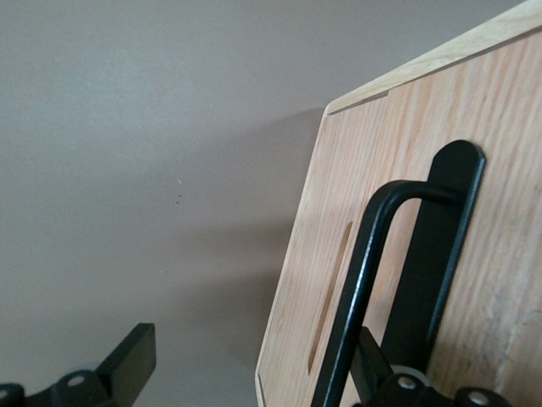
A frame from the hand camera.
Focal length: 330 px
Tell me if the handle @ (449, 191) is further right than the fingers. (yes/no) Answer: yes
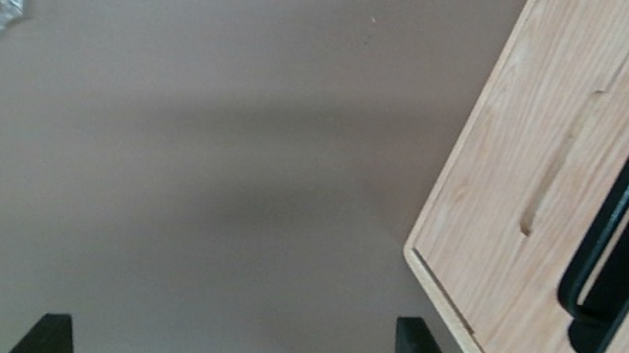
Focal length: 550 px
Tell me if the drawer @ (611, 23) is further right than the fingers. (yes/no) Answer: yes
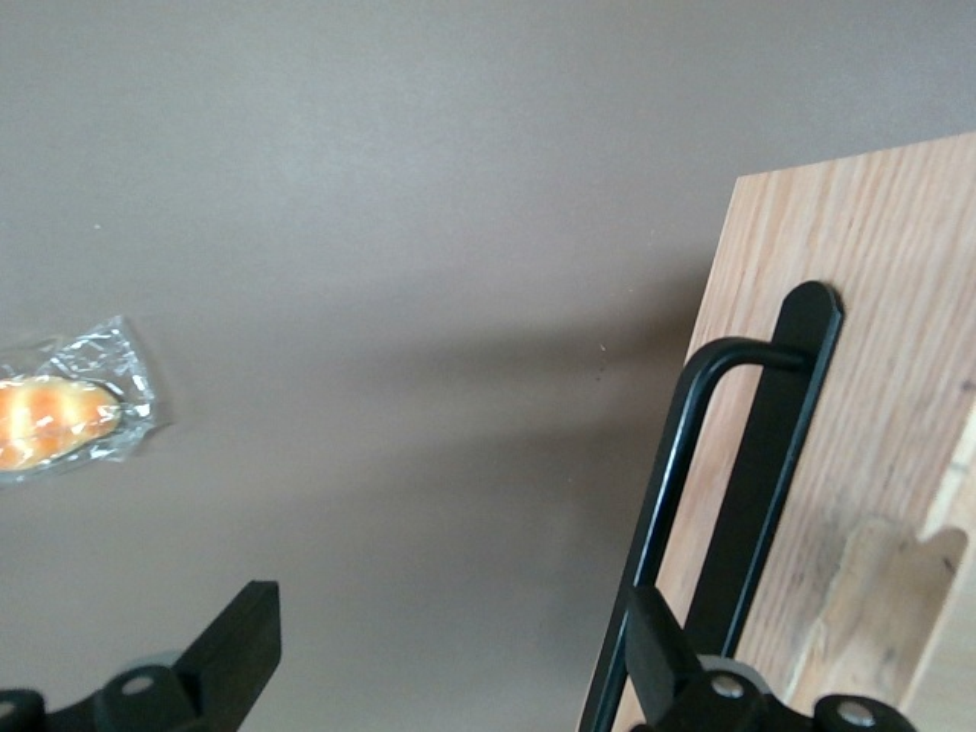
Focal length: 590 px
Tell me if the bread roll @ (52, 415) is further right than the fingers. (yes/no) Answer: no
